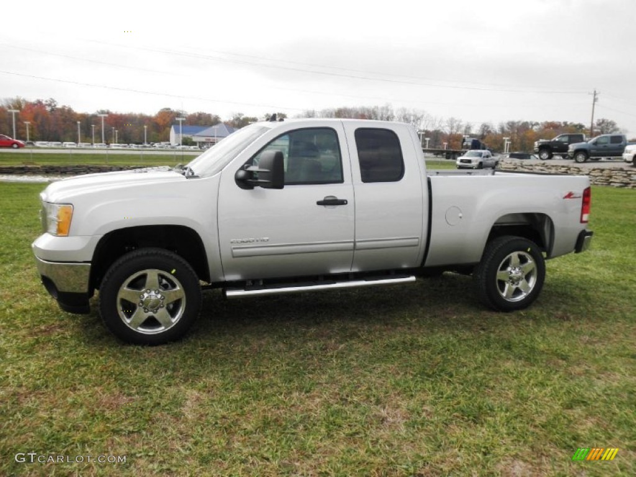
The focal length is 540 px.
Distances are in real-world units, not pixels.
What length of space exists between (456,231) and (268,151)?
196 centimetres

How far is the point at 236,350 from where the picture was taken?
4.34m

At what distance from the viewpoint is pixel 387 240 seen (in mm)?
4848

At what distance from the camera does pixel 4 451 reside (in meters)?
2.89

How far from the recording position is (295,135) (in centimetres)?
469

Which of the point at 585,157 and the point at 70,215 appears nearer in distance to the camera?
the point at 70,215

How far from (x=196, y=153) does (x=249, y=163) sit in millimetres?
54715

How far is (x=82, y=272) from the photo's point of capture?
13.5 feet

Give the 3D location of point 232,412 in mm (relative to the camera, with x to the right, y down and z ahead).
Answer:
(-534, 1085, 3348)

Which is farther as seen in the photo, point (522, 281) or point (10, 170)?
point (10, 170)

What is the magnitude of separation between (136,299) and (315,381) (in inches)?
61.9

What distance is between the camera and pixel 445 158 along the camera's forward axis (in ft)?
185

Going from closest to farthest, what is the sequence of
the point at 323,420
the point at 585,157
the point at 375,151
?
1. the point at 323,420
2. the point at 375,151
3. the point at 585,157

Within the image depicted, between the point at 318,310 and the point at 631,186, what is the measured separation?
887 inches

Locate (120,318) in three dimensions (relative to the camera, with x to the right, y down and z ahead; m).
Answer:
(-1.56, 0.63, 4.22)

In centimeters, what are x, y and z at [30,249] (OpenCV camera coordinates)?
(-416, 17, 773)

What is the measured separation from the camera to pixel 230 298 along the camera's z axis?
4.49 m

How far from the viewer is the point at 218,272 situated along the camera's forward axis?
14.8 feet

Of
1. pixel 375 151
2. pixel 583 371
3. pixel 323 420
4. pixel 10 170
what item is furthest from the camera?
pixel 10 170

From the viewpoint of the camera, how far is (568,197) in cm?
549

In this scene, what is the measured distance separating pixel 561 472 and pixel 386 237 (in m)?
2.46

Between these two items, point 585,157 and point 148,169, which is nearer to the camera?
point 148,169

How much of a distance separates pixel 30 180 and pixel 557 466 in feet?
74.6
